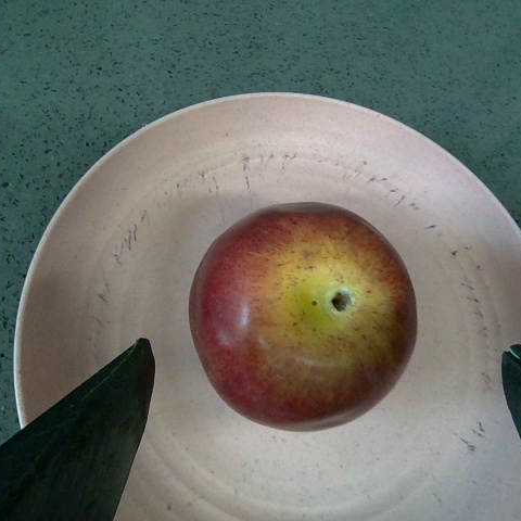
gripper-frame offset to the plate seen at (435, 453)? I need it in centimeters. right by 5.5 cm, down by 9.0 cm and forward by 4.1 cm
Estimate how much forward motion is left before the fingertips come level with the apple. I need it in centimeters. about 2.0 cm
